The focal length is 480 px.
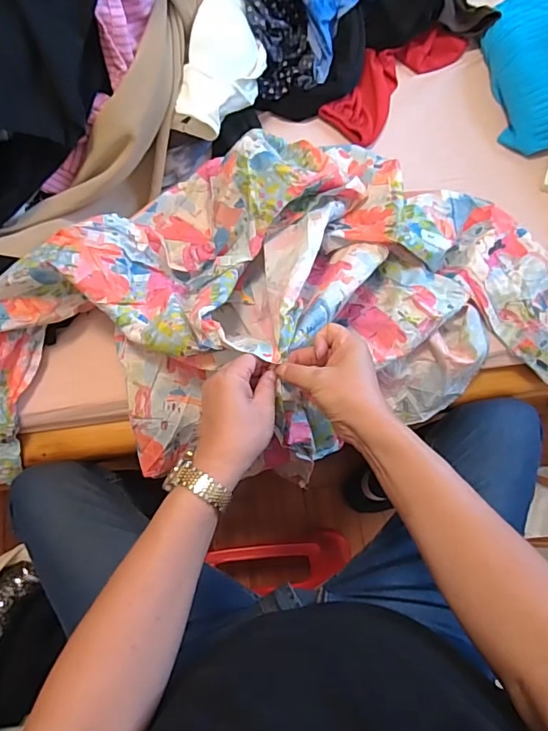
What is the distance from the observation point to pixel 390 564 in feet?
1.94

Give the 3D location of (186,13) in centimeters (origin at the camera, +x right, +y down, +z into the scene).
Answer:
(-11.9, -47.2, 63.2)

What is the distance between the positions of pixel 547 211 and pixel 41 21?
70.0cm

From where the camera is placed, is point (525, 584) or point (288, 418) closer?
point (525, 584)

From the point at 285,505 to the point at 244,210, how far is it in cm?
71.2

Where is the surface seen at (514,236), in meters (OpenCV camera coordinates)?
(0.329, -0.179, 0.670)

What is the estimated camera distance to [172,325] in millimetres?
585

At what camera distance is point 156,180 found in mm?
688

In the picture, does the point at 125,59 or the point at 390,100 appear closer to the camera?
the point at 125,59

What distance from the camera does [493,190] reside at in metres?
0.73

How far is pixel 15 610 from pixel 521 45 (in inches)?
53.14

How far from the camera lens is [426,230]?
0.65 meters

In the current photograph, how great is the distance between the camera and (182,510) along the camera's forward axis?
414 mm

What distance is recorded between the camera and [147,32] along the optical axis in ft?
1.97

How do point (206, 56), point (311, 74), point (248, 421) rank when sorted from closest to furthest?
point (248, 421) < point (206, 56) < point (311, 74)

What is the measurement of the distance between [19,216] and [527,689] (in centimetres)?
73.3

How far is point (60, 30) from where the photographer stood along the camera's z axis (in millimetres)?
517

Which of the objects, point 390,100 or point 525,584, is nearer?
point 525,584

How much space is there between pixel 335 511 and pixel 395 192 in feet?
2.38

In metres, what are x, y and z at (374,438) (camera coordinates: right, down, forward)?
(0.091, 0.067, 0.447)

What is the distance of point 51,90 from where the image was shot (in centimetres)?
54.1

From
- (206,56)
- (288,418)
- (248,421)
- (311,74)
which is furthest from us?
(311,74)

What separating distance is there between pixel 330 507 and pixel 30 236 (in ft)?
2.70
